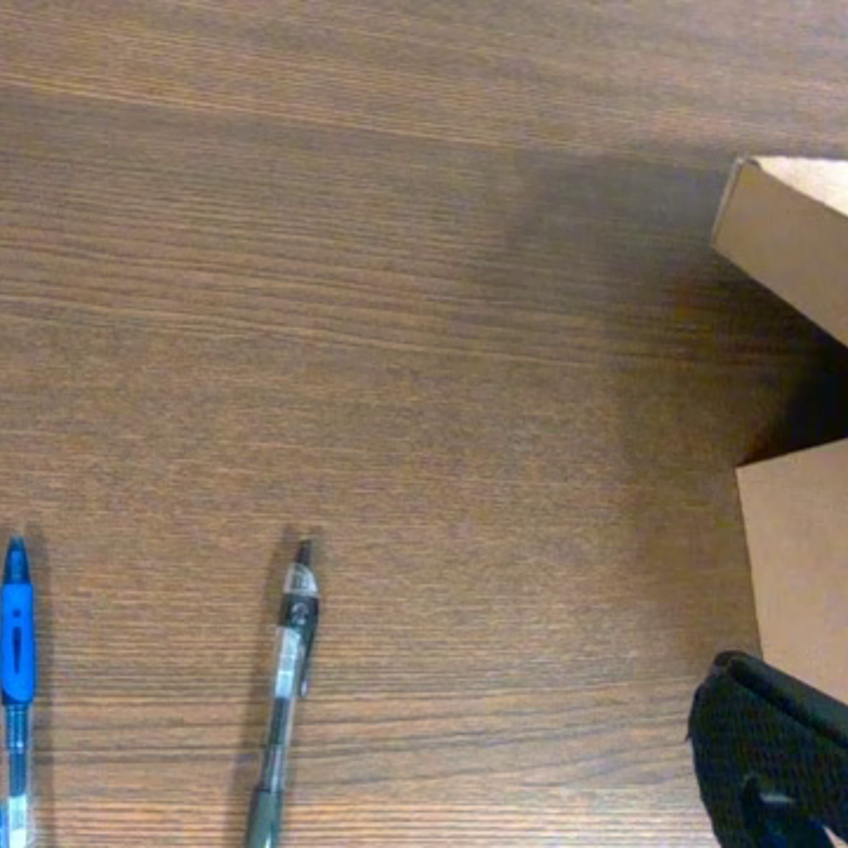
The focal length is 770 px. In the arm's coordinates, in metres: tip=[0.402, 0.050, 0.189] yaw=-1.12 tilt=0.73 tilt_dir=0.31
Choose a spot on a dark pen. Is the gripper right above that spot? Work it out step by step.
Dark pen: at (300, 590)
Going straight down, the gripper lands at: (265, 651)
Offset right in the picture ≈ 0.012 m
Offset up in the picture ≈ 0.022 m
Picture right, in the arm's axes = (cos(yaw), sin(yaw)) = (cos(-1.12), sin(-1.12)) = (0.436, -0.900)
Picture up, in the arm's axes = (-sin(yaw), cos(yaw)) = (0.900, 0.436)
Move = offset right × picture right + offset up × picture up = 0.012 × (0.436, -0.900) + 0.022 × (0.900, 0.436) = (0.025, -0.001) m
Goal = tip + move = (0.402, 0.050) + (0.025, -0.001) = (0.427, 0.049) m
Length of the move = √(0.025² + (-0.001)²) = 0.025 m
Lined up (within 0.02 m)? 0.025 ≥ 0.02, so no
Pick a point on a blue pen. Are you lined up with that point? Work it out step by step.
Blue pen: at (17, 686)
Going straight down, the gripper lands at: (265, 651)
Offset right in the picture ≈ -0.085 m
Offset up in the picture ≈ -0.012 m
Picture right, in the arm's axes = (cos(yaw), sin(yaw)) = (cos(-1.12), sin(-1.12)) = (0.436, -0.900)
Picture up, in the arm's axes = (-sin(yaw), cos(yaw)) = (0.900, 0.436)
Move = offset right × picture right + offset up × picture up = -0.085 × (0.436, -0.900) + (-0.012) × (0.900, 0.436) = (-0.048, 0.071) m
Goal = tip + move = (0.402, 0.050) + (-0.048, 0.071) = (0.354, 0.121) m
Length of the move = √((-0.048)² + 0.071²) = 0.086 m
Lined up (within 0.02 m)? 0.086 ≥ 0.02, so no
